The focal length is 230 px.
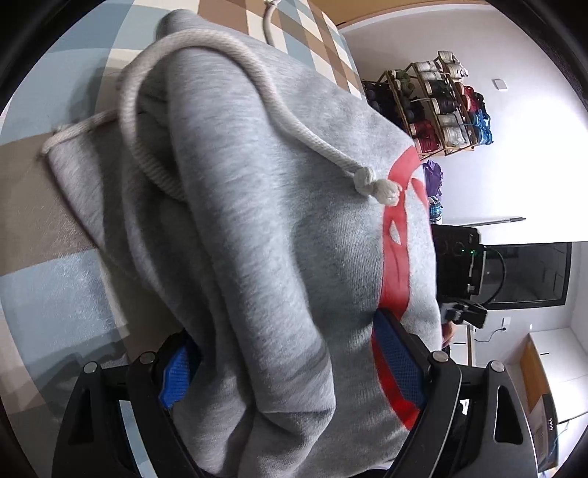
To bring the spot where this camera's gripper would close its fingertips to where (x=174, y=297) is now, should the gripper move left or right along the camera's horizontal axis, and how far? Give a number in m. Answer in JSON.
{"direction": "left", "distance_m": 0.045}

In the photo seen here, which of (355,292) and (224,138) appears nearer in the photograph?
(224,138)

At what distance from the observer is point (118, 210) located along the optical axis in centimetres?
7.1

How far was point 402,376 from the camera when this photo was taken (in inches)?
2.99

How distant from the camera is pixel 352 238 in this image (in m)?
0.09

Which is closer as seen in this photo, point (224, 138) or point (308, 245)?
point (224, 138)

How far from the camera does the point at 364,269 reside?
0.317ft

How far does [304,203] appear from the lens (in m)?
0.09

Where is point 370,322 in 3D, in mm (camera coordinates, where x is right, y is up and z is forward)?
(39, -35, 104)

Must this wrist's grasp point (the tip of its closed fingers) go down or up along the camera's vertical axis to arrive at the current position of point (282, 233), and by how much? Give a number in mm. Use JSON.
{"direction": "up", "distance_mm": 41}

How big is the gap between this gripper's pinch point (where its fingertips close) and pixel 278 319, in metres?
0.06

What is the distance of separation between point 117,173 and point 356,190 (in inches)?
4.02

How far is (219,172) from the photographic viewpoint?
6.4cm

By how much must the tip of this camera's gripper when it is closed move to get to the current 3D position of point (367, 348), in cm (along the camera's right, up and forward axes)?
(3.8, -1.5, -2.6)

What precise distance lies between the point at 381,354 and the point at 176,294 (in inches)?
3.93

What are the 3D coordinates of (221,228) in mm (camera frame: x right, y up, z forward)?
(-21, 7, 67)

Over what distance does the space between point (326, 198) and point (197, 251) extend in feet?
0.18

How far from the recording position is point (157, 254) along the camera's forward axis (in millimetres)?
74

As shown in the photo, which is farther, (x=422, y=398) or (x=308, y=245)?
(x=308, y=245)

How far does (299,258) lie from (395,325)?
0.175ft

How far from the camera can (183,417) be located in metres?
0.07

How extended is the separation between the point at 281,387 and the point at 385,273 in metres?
0.07

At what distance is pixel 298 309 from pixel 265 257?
0.077 feet

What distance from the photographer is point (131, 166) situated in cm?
6.7

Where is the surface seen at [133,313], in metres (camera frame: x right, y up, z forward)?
(-0.072, -0.028, 0.082)
